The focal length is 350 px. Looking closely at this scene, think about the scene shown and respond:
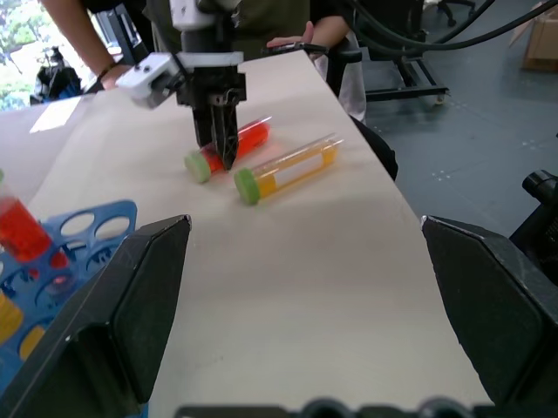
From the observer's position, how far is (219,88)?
12.43 inches

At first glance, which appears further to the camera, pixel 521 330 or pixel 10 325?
pixel 10 325

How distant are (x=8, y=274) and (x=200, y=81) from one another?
21.9cm

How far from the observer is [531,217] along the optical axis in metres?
0.587

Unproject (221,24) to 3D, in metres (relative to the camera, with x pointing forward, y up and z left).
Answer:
(0.300, 0.164, 0.050)

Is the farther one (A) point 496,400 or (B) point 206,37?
(B) point 206,37

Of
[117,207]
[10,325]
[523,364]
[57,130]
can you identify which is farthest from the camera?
[57,130]

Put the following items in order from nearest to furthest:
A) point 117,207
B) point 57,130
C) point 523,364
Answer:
point 523,364 < point 117,207 < point 57,130

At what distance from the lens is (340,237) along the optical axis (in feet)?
0.947

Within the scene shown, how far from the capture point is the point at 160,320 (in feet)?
0.248

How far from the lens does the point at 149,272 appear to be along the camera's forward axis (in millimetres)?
71

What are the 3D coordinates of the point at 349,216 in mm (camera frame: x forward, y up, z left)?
(305, -5, -62)

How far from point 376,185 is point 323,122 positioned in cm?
13.9

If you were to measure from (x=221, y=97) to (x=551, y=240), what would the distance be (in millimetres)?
591

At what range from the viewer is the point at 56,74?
1164 millimetres

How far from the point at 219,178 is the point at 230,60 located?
123mm

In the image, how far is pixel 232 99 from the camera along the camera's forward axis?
32.1cm

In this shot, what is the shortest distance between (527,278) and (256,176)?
0.274 meters

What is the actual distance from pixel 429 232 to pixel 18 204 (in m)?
0.270

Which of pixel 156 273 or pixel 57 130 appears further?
pixel 57 130

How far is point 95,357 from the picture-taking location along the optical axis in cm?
5.8

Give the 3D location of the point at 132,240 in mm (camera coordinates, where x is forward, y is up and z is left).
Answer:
(75, -7, 32)

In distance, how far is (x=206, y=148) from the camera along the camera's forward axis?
0.371 m
